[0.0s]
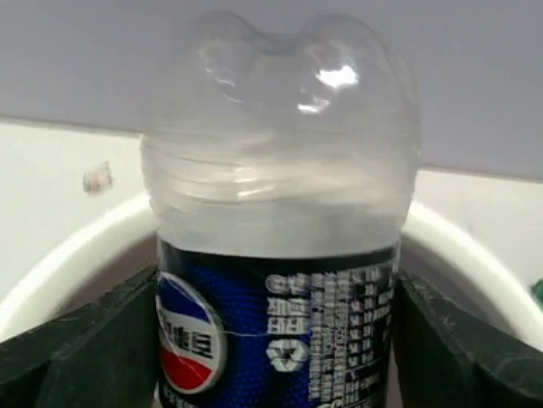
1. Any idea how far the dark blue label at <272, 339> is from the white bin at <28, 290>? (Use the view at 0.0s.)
0.112 meters
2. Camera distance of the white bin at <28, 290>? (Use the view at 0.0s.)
0.194 meters
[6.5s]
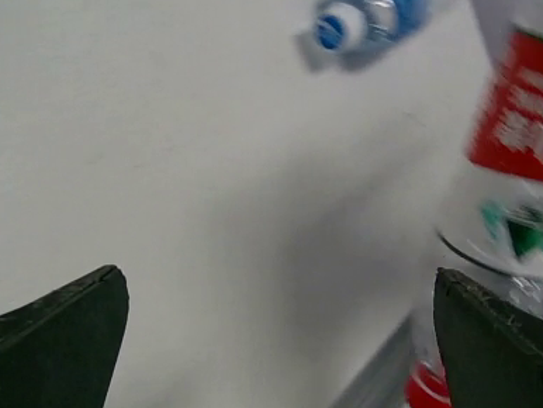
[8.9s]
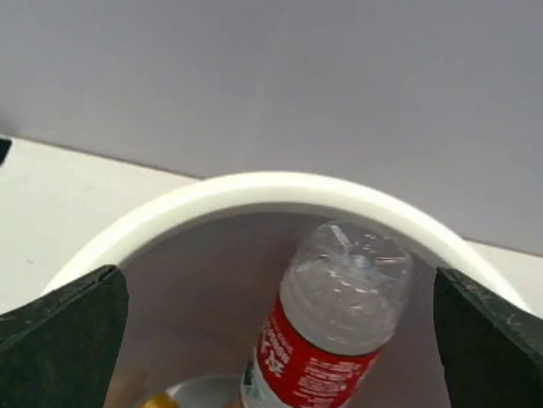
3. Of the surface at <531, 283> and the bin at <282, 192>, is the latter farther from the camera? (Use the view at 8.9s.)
no
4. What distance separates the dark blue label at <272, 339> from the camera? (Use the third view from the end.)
0.120 meters
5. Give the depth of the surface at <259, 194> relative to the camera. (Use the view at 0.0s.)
0.125 meters
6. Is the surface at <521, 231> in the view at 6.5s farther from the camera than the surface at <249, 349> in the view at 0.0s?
yes
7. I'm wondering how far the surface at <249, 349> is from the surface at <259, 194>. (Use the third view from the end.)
0.034 meters
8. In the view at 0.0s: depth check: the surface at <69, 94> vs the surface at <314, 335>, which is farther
the surface at <69, 94>
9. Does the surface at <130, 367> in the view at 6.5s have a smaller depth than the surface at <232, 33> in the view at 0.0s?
yes
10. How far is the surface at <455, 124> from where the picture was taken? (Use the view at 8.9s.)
0.489 meters
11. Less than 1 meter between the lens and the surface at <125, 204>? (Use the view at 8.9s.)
yes
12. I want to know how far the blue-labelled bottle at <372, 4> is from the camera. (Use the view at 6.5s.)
0.402 meters
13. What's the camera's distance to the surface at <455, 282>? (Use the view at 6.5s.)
0.128 meters
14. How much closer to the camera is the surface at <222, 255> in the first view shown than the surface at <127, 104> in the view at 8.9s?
0.395 meters
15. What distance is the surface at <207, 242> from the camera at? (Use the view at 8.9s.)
0.283 meters
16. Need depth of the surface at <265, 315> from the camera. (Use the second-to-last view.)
0.334 meters
